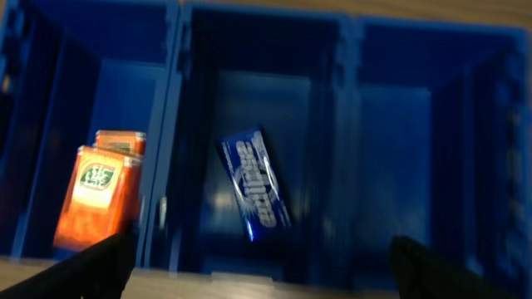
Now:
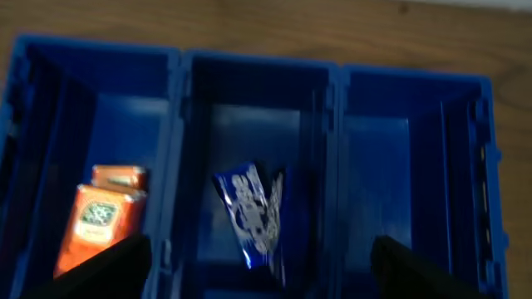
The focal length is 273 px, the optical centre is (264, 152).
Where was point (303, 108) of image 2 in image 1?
[313, 74]
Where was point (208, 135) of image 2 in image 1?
[212, 103]
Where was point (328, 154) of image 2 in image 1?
[337, 114]
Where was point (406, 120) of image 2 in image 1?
[427, 90]
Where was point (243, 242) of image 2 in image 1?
[246, 213]
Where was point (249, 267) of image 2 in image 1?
[252, 239]
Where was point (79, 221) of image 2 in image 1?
[79, 182]
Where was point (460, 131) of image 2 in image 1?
[488, 94]
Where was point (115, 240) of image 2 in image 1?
[112, 203]
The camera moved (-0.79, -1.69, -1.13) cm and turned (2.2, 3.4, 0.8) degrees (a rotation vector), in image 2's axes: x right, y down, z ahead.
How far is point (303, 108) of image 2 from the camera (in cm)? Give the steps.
Match in image 1: (313, 74)
Lens distortion: small
With the camera's turn undone = (313, 74) rotated by (-2.2, -3.4, -0.8) degrees = (295, 85)
Disparity in y = 85 - 108 = -23 px
Pixels from centre = 85 - 152 = -67 px
Depth = (focal length * move down - pixels from centre * move ahead) / disparity = (273 * (-1.69) - (-67) * (-1.13)) / (-23) = (-461.37 - 75.71) / (-23) = -537.08 / (-23) = 23.4 cm
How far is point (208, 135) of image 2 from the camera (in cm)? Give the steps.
Match in image 1: (212, 103)
Lens distortion: small
With the camera's turn undone = (212, 103) rotated by (-2.2, -3.4, -0.8) degrees = (195, 114)
Disparity in y = 114 - 135 = -21 px
Pixels from centre = 114 - 152 = -38 px
Depth = (focal length * move down - pixels from centre * move ahead) / disparity = (273 * (-1.69) - (-38) * (-1.13)) / (-21) = (-461.37 - 42.94) / (-21) = -504.31 / (-21) = 24.0 cm
